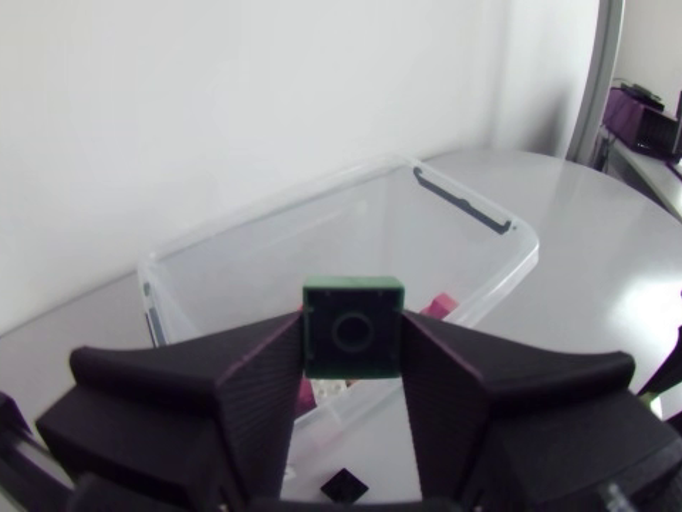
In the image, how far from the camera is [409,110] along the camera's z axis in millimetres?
599

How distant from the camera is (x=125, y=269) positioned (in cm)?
45.5

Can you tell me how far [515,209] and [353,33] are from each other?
43.4 cm

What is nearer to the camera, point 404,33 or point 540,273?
point 540,273

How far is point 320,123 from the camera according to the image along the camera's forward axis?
513mm

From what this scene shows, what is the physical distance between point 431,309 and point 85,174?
484 mm

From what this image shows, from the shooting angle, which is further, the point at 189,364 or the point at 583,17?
the point at 583,17

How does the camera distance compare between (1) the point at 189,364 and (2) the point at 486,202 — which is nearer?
(1) the point at 189,364

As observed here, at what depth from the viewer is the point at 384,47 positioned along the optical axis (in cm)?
47.7

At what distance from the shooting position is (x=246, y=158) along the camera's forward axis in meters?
0.477

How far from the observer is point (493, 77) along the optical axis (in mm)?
671

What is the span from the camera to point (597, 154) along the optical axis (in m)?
1.069

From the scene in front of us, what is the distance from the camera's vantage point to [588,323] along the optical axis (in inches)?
13.83

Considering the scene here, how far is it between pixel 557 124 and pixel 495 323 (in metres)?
1.154

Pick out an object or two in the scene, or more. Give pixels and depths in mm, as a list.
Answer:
- dark green brick (354, 327): 99 mm

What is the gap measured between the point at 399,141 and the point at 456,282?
411mm

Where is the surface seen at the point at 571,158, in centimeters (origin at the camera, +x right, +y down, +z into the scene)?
(67.7, -27.3, 73.5)

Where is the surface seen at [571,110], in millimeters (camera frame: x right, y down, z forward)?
(1037, -635, 1062)
